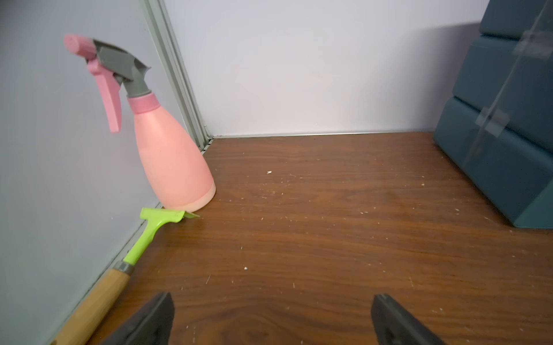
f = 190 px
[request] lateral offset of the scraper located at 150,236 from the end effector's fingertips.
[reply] left: 156mm
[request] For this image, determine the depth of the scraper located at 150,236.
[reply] about 240mm
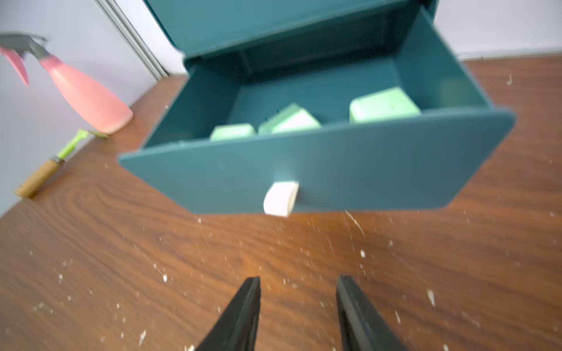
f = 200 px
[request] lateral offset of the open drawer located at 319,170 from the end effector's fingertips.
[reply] right: 15mm
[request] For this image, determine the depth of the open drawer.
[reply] about 98mm
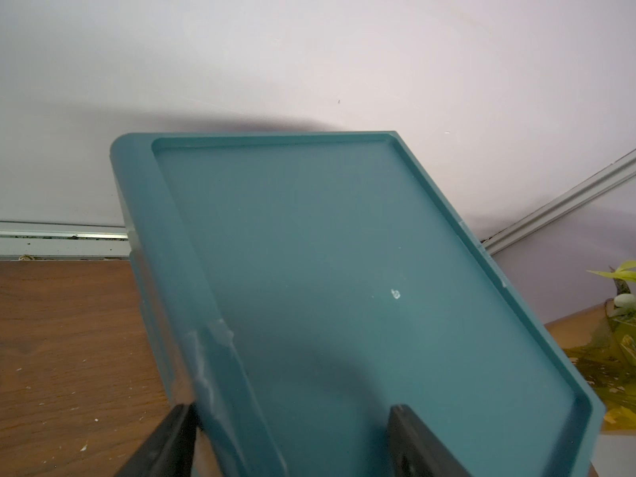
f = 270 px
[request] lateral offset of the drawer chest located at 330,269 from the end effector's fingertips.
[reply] right: 15mm
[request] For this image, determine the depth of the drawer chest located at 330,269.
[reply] about 125mm
